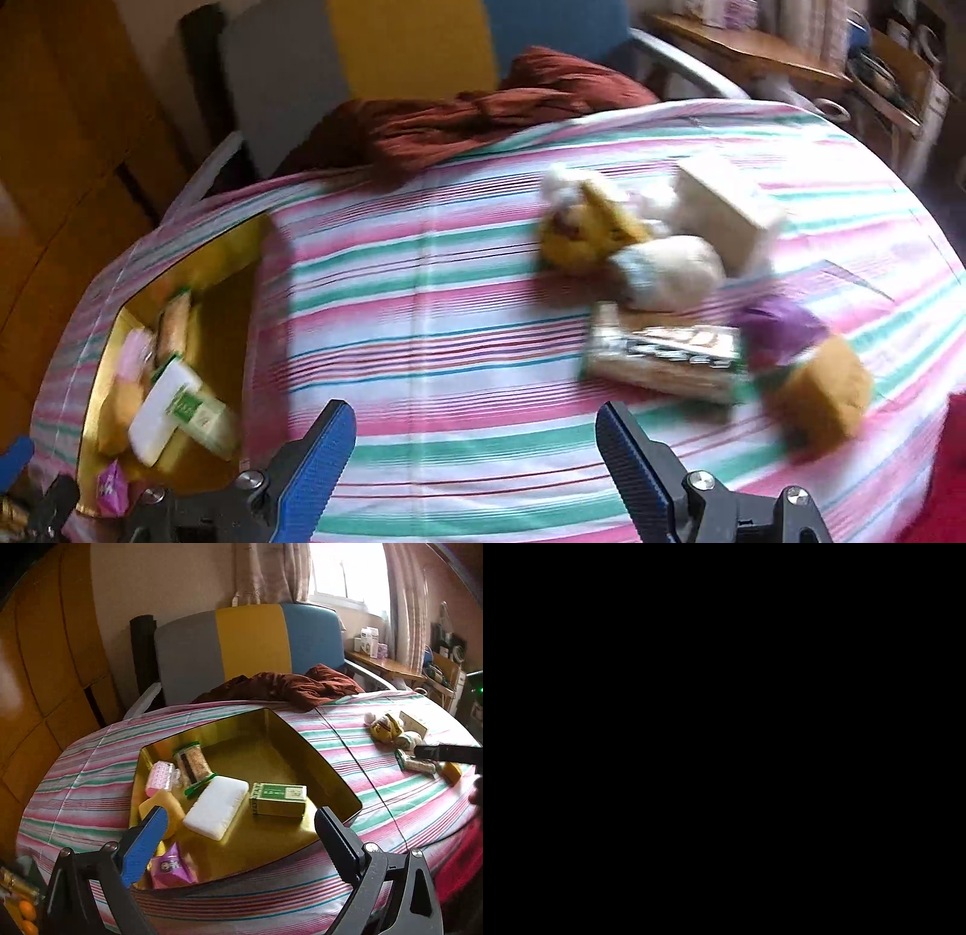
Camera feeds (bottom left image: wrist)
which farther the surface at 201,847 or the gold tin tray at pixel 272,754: the gold tin tray at pixel 272,754
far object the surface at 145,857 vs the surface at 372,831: the surface at 372,831
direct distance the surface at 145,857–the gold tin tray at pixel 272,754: 295 millimeters
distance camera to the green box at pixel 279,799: 221 millimeters
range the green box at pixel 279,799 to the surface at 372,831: 146 millimeters
